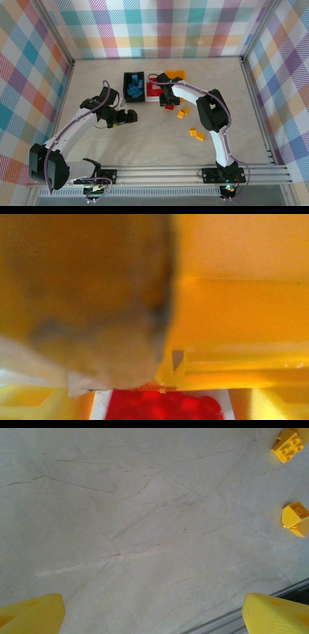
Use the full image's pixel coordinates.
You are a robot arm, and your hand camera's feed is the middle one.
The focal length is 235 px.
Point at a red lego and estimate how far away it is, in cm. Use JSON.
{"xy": [160, 409], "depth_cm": 9.4}
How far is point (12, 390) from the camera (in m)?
0.068
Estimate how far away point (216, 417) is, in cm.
9.5
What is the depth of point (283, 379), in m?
0.065
